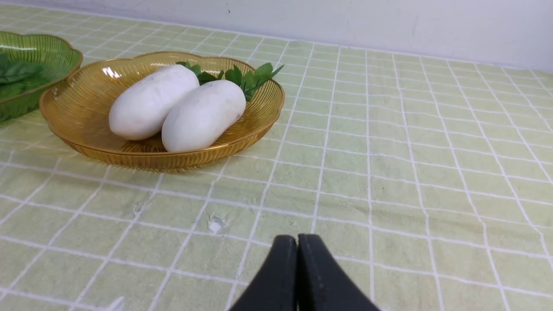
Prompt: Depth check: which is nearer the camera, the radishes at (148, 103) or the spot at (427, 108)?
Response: radishes at (148, 103)

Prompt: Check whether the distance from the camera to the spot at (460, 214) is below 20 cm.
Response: No.

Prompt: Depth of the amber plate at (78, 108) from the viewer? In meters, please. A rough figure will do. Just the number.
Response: 0.43

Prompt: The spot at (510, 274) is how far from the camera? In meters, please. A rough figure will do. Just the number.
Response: 0.30

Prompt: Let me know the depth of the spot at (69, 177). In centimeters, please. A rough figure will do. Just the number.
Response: 36

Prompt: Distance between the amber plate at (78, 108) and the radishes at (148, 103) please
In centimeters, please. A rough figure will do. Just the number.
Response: 10

